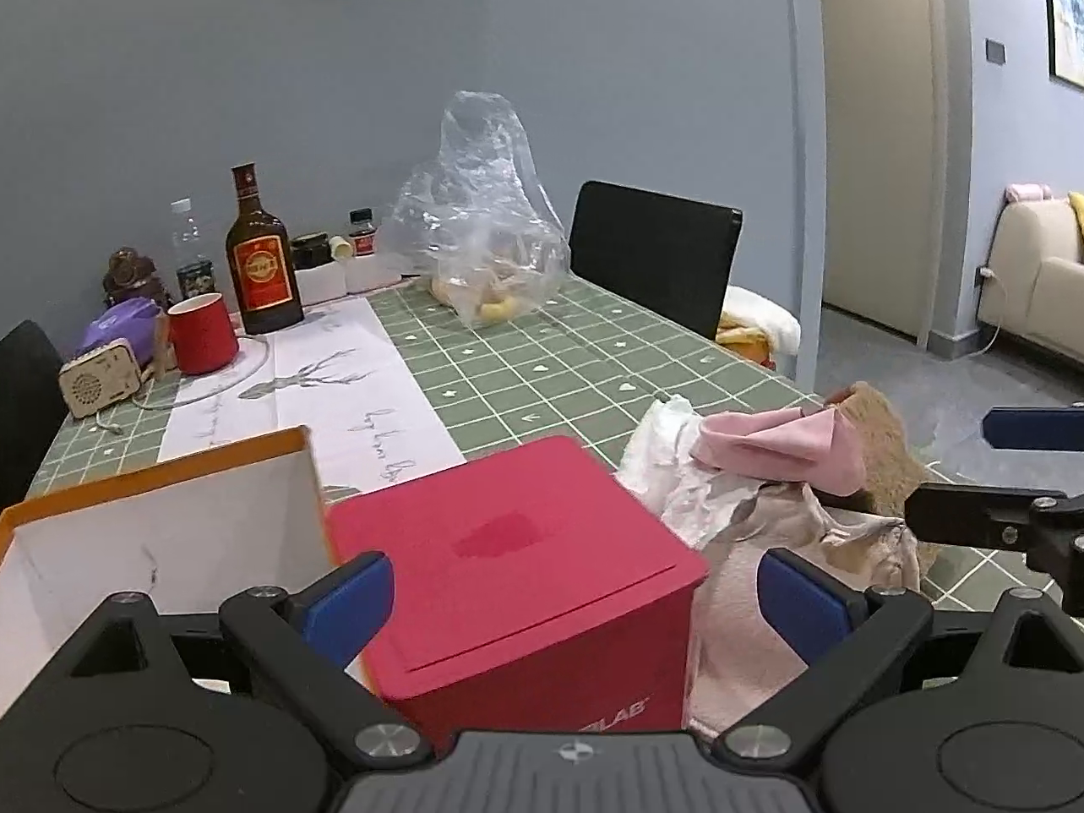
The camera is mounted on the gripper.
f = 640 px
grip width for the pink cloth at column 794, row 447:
3.9cm
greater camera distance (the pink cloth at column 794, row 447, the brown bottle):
the brown bottle
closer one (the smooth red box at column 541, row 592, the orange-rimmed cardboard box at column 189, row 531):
the smooth red box
